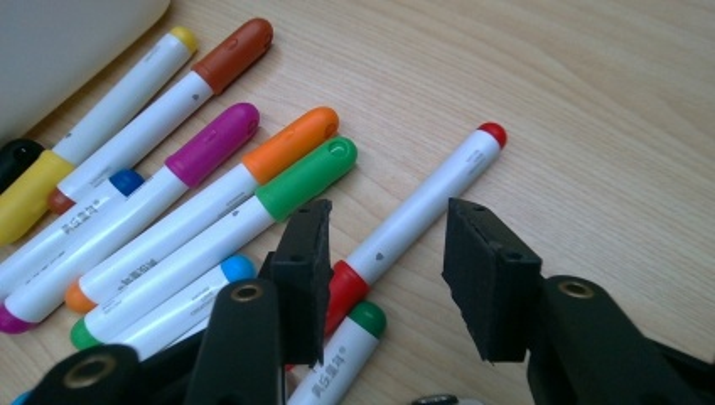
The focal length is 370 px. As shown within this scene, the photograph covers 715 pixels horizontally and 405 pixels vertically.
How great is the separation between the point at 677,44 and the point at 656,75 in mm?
23

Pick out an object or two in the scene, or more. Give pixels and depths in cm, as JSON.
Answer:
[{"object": "green-capped marker", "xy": [235, 228], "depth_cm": 15.0}, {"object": "orange marker", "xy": [220, 198], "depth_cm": 15.4}, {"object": "red-capped marker", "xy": [422, 203], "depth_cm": 14.9}]

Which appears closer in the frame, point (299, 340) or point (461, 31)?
point (299, 340)

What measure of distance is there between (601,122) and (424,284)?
11.4 cm

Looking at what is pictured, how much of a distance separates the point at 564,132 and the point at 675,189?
5.1 centimetres

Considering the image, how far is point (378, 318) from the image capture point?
0.14m

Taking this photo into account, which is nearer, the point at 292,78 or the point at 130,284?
the point at 130,284

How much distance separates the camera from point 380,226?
14.8 cm

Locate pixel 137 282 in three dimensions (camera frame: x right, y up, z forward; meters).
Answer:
(-0.086, -0.031, 0.143)

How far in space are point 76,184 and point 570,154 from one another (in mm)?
223

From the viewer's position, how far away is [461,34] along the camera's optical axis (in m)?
0.19

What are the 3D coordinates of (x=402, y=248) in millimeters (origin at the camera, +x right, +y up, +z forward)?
(19, -18, 147)

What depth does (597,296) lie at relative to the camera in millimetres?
67

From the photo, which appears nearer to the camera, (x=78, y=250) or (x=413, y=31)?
(x=78, y=250)

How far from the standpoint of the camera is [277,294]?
0.07 metres

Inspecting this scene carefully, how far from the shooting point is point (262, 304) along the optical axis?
66 millimetres

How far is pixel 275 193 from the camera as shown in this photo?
0.15m

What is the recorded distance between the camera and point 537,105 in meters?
0.18
